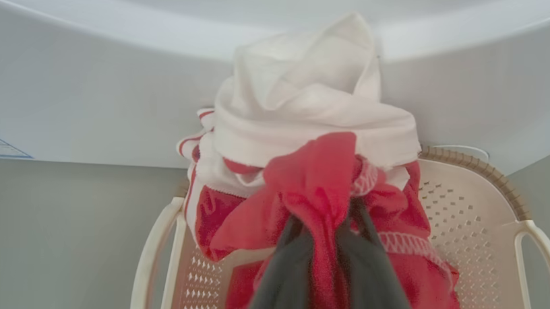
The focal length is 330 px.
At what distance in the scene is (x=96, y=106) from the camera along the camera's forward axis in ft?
0.915

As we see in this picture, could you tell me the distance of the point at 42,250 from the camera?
1.272 feet

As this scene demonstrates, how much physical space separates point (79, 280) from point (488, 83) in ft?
1.421

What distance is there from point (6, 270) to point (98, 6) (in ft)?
1.081

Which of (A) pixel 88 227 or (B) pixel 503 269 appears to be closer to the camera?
(B) pixel 503 269

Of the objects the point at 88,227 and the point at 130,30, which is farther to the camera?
the point at 88,227

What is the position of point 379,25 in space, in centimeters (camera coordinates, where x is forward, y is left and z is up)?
(19.4, -6.4, 7.9)

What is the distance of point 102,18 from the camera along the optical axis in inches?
7.93

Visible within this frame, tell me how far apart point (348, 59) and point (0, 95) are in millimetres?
260

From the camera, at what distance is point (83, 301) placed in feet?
1.201

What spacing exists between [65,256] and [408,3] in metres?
0.415

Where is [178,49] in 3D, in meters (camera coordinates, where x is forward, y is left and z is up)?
(0.211, 0.057, 0.063)

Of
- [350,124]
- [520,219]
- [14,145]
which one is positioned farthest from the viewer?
[14,145]

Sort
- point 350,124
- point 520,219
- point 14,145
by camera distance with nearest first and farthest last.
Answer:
point 350,124 → point 520,219 → point 14,145

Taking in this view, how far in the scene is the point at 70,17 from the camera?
0.198 meters

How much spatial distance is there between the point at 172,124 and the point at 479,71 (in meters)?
0.246

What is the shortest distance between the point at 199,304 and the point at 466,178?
10.66 inches

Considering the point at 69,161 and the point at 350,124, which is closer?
the point at 350,124

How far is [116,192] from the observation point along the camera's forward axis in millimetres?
413

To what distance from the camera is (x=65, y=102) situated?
27.5cm

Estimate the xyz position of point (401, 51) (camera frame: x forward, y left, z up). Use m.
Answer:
(0.195, -0.079, 0.064)

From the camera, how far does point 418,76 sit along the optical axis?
21.1cm

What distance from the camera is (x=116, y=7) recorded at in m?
0.201
